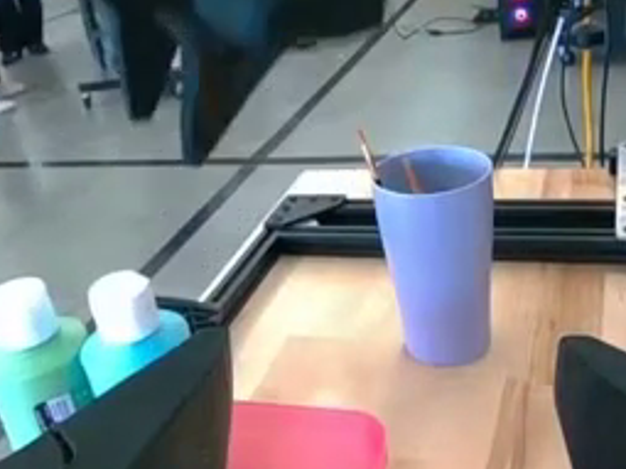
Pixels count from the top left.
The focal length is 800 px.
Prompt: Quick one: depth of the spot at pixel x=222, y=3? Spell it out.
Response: Eleven inches

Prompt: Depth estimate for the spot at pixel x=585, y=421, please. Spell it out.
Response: Four inches

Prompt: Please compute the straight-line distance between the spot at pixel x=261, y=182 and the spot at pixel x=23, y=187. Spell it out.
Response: Forty-three inches

